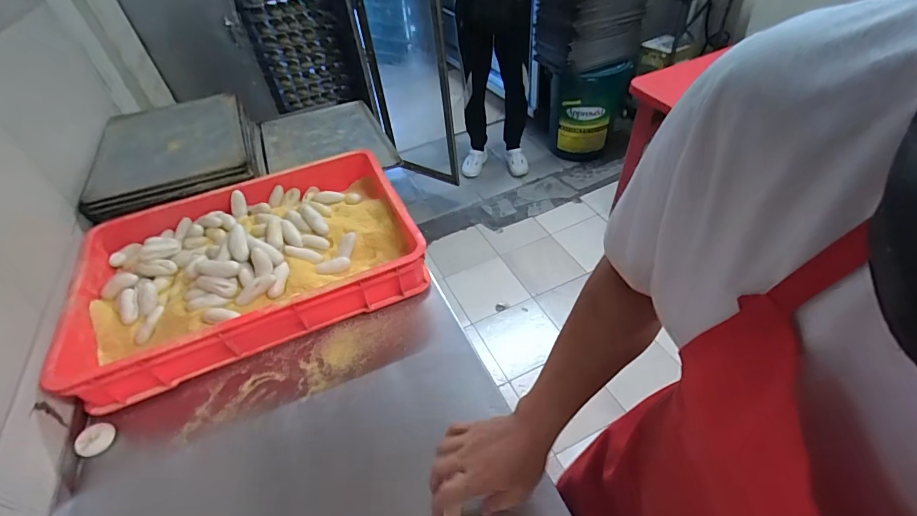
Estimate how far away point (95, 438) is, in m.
0.62
